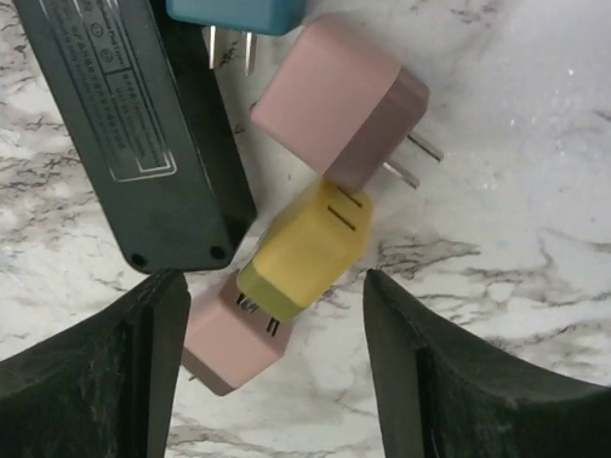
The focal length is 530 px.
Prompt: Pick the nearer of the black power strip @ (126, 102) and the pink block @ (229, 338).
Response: the black power strip

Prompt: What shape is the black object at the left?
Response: A long rectangular block

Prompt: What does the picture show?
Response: Pink, yellow and blue plugs lie beside a long black object on a marbled surface, with dark gripper fingers at the bottom.

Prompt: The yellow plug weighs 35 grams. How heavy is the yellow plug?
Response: 35 grams

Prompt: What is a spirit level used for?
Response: It checks whether a surface is level or upright.

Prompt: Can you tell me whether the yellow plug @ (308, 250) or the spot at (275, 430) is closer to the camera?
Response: the yellow plug @ (308, 250)

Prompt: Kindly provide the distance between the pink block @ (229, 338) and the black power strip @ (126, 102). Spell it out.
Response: one hundred seven millimetres

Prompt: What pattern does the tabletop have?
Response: Grey marble-like veins on white

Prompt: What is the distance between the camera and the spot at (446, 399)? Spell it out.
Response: sixty-nine millimetres

